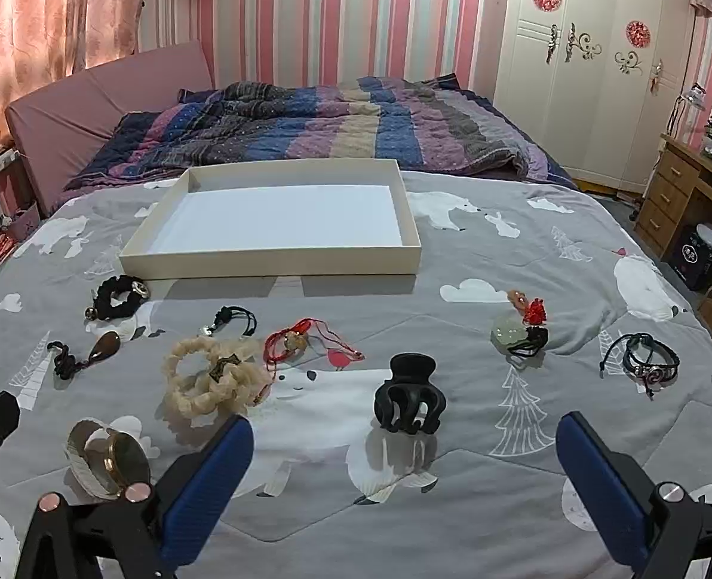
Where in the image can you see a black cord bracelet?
(644, 363)

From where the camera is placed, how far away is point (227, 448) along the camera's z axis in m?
0.096

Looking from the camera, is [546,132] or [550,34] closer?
[550,34]

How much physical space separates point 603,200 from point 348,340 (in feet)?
9.555

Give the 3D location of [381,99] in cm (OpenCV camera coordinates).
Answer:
(12.2, -110.1, 193.4)

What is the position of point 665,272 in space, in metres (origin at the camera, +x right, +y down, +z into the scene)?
(1.851, -0.131, 1.642)

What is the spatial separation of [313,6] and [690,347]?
309.7 centimetres

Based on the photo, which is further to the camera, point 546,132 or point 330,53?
point 330,53

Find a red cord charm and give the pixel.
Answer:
[299,340]

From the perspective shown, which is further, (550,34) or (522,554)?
(550,34)

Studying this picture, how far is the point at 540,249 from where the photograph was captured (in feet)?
1.350

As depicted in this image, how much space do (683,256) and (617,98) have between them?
127.0 cm

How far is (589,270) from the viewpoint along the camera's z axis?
38.2cm

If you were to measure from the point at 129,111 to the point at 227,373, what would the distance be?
86.45 inches

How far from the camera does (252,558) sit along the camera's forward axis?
17.2 centimetres

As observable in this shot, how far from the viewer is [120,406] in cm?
24.9

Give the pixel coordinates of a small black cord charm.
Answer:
[228, 315]

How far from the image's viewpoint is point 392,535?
0.609 ft

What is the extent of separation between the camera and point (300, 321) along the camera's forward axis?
0.313 meters

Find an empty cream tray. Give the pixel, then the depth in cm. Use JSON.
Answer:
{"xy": [276, 265], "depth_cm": 36.1}

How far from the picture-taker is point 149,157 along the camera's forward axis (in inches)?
53.80
